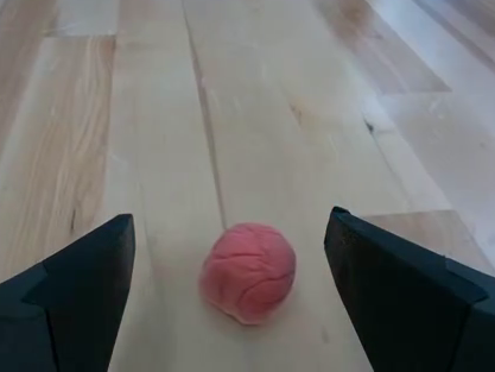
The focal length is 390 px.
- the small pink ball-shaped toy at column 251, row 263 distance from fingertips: 1cm
